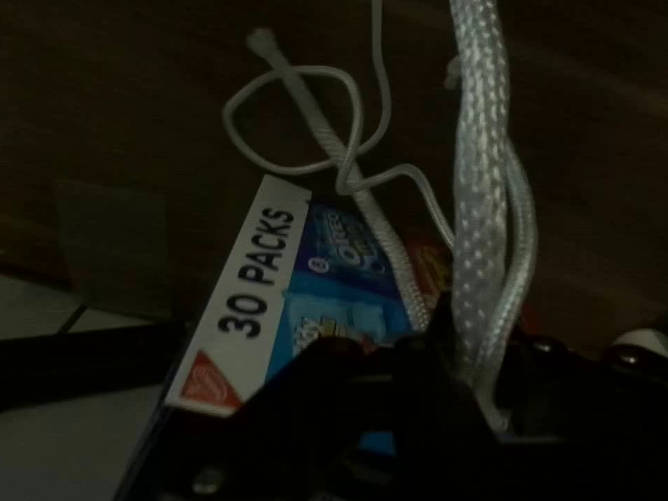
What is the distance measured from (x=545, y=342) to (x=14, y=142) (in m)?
0.452

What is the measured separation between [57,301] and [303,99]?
0.315 metres

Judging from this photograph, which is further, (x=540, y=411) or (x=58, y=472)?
(x=58, y=472)

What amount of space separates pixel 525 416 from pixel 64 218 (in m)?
0.447

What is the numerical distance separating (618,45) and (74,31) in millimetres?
384

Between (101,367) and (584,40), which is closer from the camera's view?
(584,40)

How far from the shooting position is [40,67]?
15.78 inches

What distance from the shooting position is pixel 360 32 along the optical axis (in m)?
0.357

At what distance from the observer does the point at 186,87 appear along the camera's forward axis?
0.394 m

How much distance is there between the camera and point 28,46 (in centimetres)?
39.4

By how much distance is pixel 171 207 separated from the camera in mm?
452

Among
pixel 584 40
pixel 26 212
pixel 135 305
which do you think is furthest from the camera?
pixel 135 305

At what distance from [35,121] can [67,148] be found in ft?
0.095

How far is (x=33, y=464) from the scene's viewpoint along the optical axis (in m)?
0.379

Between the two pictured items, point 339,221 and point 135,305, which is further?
point 135,305

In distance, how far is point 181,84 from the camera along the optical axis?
39.4cm

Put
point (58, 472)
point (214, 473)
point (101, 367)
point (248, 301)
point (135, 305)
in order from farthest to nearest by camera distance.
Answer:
point (135, 305), point (101, 367), point (58, 472), point (248, 301), point (214, 473)

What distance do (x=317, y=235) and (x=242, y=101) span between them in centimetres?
12.2

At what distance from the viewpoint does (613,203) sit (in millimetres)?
399

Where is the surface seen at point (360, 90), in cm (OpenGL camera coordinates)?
(2.0, 11.9, -37.8)

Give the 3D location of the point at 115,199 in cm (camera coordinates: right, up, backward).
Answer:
(-18.6, 4.4, -45.3)

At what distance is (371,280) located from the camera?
33.9cm

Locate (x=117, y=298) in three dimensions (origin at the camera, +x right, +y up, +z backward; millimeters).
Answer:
(-208, -46, -510)
